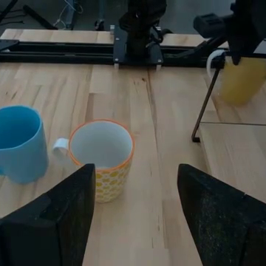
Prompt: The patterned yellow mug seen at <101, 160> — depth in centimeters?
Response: Judging by eye, the patterned yellow mug seen at <101, 160> is 33.8 centimetres from the camera.

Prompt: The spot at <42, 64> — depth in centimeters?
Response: Judging by eye, the spot at <42, 64> is 60.9 centimetres from the camera.

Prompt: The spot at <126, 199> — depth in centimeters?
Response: Judging by eye, the spot at <126, 199> is 37.1 centimetres from the camera.

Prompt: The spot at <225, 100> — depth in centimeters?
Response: Judging by eye, the spot at <225, 100> is 55.3 centimetres from the camera.

